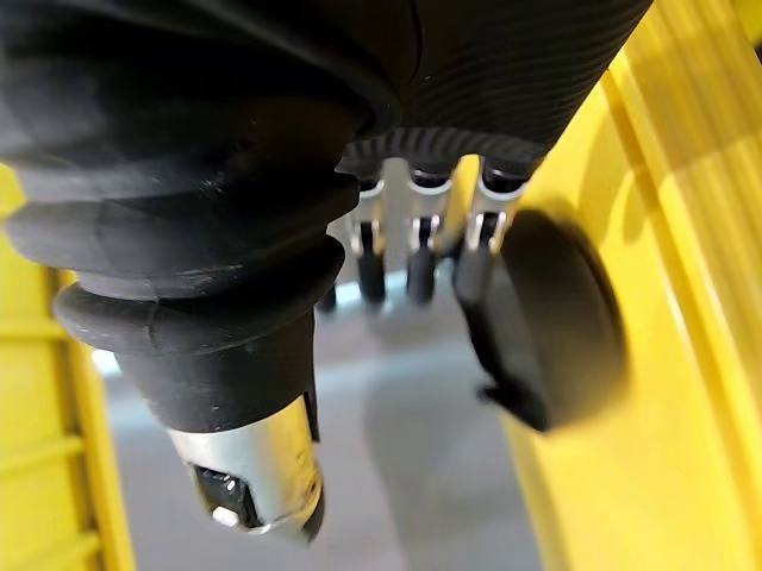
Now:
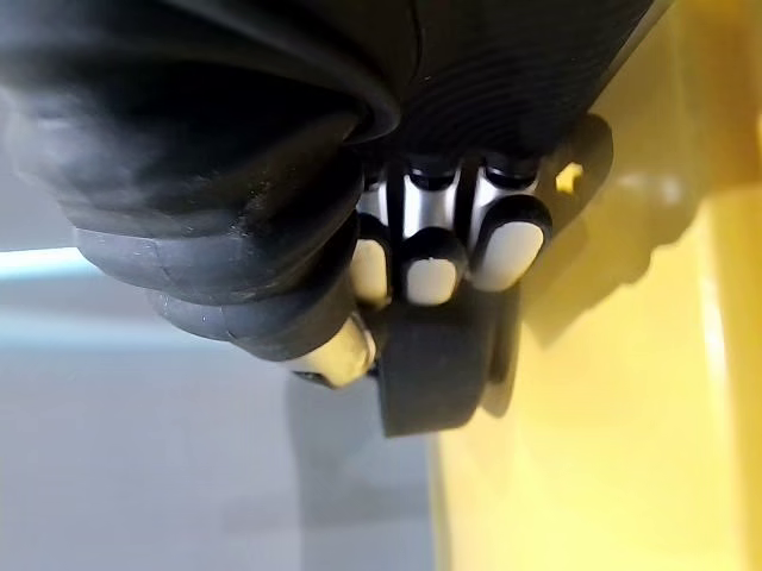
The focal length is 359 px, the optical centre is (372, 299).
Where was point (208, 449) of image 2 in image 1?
hidden
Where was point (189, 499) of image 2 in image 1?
hidden
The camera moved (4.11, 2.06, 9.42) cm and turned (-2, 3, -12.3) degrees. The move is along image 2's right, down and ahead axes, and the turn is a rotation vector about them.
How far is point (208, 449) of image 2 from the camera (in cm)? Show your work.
In image 1: hidden, so can't triangulate
Depth by eye ≈ 54.6 cm
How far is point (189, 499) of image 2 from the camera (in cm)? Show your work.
In image 1: hidden, so can't triangulate
Depth by eye ≈ 54.1 cm
